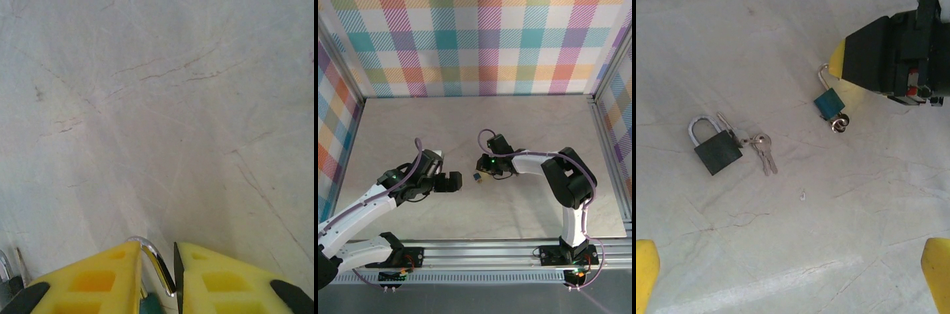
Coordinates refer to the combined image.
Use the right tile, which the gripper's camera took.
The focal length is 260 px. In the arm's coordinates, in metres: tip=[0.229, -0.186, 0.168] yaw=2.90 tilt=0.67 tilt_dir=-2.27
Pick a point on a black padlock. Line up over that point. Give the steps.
Black padlock: pixel (714, 148)
Going straight down, the gripper lands at: (732, 216)
Offset right in the image ≈ -0.017 m
Offset up in the image ≈ 0.058 m
Image right, in the arm's axes = (cos(yaw), sin(yaw)) = (cos(2.90), sin(2.90)) = (-0.971, 0.239)
Image up, in the arm's axes = (-sin(yaw), cos(yaw)) = (-0.239, -0.971)
Move = offset right * image right + offset up * image up = -0.017 * (-0.971, 0.239) + 0.058 * (-0.239, -0.971) = (0.003, -0.060) m
Target = tip + move = (0.229, -0.186) + (0.003, -0.060) = (0.232, -0.246) m
Length of the move = sqrt(0.003^2 + (-0.060)^2) = 0.060 m
Already lined up (within 0.02 m)? 0.060 >= 0.02, so no
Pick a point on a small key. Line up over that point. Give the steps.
Small key: pixel (839, 122)
Going straight down, the gripper lands at: (732, 216)
Offset right in the image ≈ 0.107 m
Offset up in the image ≈ 0.092 m
Image right, in the arm's axes = (cos(yaw), sin(yaw)) = (cos(2.90), sin(2.90)) = (-0.971, 0.239)
Image up, in the arm's axes = (-sin(yaw), cos(yaw)) = (-0.239, -0.971)
Move = offset right * image right + offset up * image up = 0.107 * (-0.971, 0.239) + 0.092 * (-0.239, -0.971) = (-0.126, -0.064) m
Target = tip + move = (0.229, -0.186) + (-0.126, -0.064) = (0.103, -0.250) m
Length of the move = sqrt((-0.126)^2 + (-0.064)^2) = 0.141 m
Already lined up (within 0.02 m)? 0.141 >= 0.02, so no
